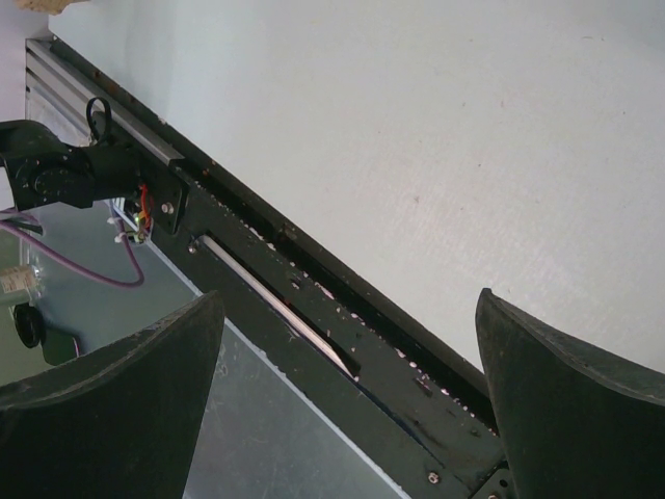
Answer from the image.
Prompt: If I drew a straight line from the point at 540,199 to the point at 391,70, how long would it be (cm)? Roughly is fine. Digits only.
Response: 14

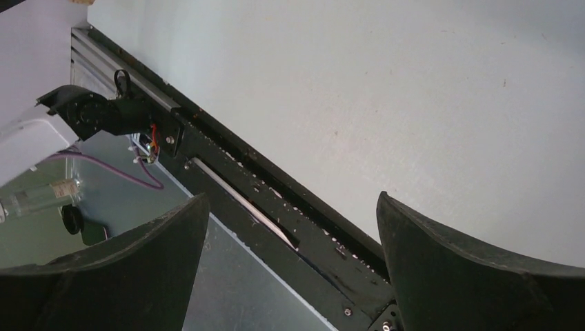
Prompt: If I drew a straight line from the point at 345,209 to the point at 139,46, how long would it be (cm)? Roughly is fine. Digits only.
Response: 47

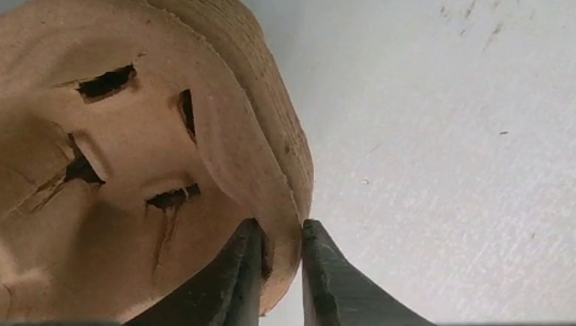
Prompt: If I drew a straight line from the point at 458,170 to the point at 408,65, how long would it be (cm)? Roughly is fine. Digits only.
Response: 5

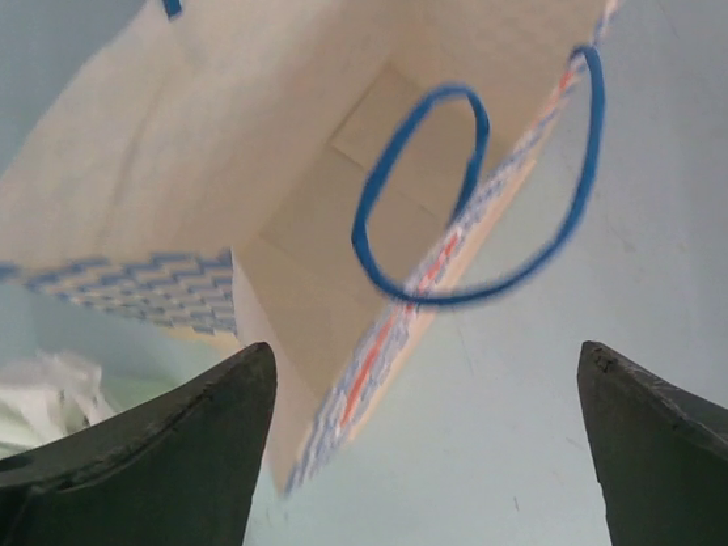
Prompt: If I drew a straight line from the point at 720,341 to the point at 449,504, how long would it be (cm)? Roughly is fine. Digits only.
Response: 27

